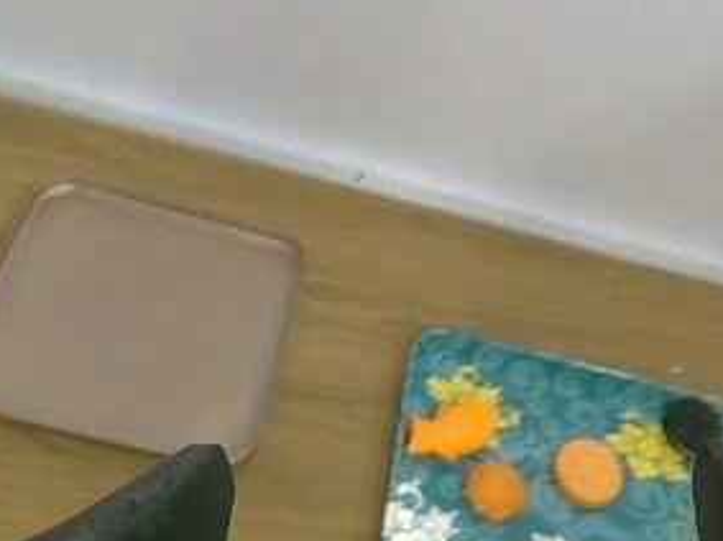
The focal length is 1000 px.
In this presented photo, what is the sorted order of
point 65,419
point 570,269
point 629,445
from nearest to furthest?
point 65,419 < point 629,445 < point 570,269

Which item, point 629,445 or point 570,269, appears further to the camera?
point 570,269

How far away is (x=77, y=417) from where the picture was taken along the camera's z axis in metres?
0.600

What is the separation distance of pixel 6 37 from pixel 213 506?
2.148ft

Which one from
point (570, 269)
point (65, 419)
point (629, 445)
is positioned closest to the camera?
point (65, 419)

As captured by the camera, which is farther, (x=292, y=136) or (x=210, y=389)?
(x=292, y=136)

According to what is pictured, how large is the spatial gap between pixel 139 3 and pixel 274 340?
0.239 meters

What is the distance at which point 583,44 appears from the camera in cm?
65.7

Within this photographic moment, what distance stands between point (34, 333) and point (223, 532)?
516 millimetres

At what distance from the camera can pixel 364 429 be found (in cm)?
63.2

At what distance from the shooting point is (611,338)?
2.368ft

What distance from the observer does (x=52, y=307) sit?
25.34 inches

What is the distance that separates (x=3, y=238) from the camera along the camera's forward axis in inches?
26.32

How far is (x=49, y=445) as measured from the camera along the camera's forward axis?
1.921 ft

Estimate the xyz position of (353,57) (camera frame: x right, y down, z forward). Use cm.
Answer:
(-0.3, -14.3, 69.4)

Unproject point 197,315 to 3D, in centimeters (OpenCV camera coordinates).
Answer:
(-10.4, 3.0, 66.0)

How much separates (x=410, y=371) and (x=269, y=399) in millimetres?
94

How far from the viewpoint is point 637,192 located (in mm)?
751

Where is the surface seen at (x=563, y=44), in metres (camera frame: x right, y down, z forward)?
(0.134, -0.148, 0.660)

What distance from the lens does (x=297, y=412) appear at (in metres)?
0.630

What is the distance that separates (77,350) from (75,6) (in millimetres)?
234

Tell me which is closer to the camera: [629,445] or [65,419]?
[65,419]

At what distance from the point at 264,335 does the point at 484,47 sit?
240 millimetres
